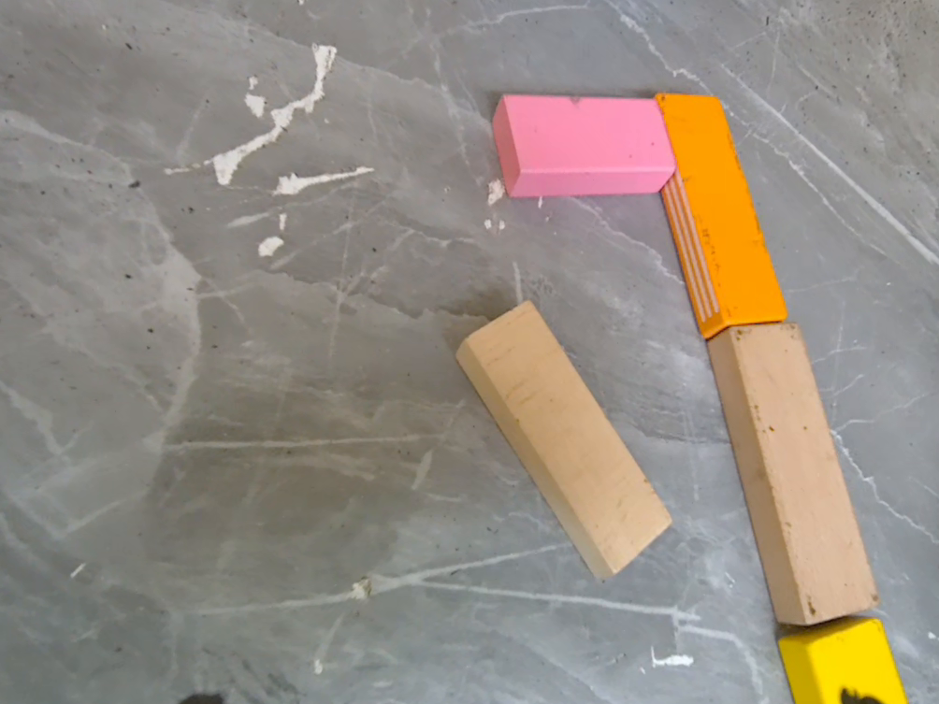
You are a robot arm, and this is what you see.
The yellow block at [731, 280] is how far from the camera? 215mm
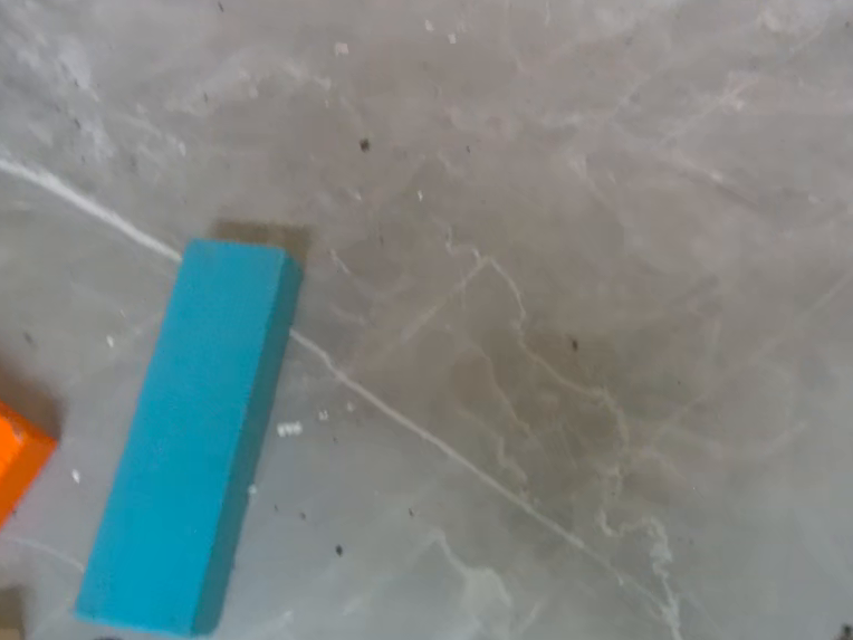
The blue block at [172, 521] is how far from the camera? 179mm
